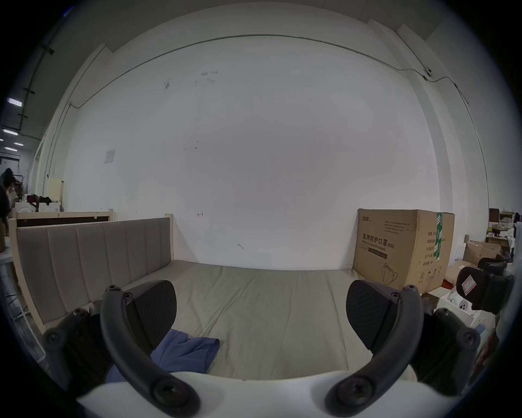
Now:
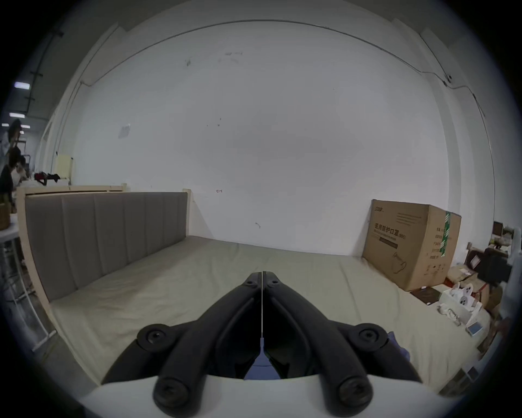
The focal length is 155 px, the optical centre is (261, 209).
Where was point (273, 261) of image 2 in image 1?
[256, 283]
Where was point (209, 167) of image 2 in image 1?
[189, 191]
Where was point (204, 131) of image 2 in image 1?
[183, 155]
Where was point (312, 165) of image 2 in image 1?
[291, 181]
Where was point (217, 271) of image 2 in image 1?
[197, 296]
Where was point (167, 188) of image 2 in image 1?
[151, 213]
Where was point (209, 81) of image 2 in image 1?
[187, 103]
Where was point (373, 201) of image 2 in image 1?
[359, 210]
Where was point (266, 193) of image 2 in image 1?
[246, 213]
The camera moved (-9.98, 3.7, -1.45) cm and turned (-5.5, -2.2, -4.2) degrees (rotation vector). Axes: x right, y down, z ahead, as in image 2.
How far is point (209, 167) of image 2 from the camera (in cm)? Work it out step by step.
Same point in image 1: (189, 191)
Lens distortion: too large to triangulate
Estimated depth ≈ 116.5 cm
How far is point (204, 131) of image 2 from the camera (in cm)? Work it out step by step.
Same point in image 1: (183, 155)
Lens distortion: too large to triangulate
Estimated depth ≈ 114.0 cm
